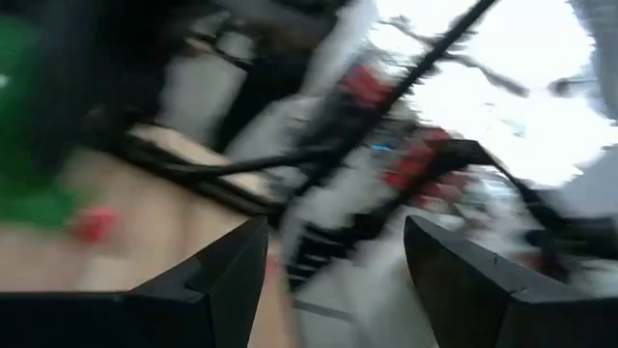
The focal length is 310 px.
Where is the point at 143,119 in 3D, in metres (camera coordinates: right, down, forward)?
(-0.283, -0.097, 0.525)

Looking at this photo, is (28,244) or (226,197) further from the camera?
(226,197)

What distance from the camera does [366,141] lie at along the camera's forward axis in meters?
0.63

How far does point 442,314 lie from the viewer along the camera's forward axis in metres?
0.08

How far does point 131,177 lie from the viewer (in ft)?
1.75

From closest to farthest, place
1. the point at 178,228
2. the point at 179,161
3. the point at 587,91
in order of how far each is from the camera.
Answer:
the point at 178,228 < the point at 179,161 < the point at 587,91

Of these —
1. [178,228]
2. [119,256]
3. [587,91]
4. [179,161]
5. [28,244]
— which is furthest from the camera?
[587,91]

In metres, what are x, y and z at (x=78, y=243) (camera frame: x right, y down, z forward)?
(-0.291, 0.083, 0.388)

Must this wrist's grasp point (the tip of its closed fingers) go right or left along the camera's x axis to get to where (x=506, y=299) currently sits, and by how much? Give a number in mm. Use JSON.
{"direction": "right", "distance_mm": 27}

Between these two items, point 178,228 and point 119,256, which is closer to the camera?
point 119,256

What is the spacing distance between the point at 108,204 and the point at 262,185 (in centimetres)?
37.5

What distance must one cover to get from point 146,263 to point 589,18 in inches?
127.67

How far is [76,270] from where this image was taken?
0.36m

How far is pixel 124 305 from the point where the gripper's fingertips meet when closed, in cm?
8.0

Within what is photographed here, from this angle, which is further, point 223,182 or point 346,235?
point 346,235

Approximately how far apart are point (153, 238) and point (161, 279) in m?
0.47

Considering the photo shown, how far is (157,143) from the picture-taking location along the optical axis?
0.61 m

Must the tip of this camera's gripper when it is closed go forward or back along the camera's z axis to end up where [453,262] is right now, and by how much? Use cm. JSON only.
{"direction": "back", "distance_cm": 3.3}

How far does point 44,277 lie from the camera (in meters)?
0.34

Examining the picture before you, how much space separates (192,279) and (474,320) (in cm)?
6.1

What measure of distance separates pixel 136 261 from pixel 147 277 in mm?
28

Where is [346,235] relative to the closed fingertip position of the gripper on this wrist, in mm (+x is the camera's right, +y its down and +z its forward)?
(85, 139, 736)

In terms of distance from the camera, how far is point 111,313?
0.113ft

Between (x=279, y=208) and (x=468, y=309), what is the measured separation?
645mm

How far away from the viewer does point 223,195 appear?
65.2 centimetres

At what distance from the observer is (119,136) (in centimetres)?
52.8

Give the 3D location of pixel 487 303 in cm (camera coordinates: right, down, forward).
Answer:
(3.7, 2.6, 6.4)
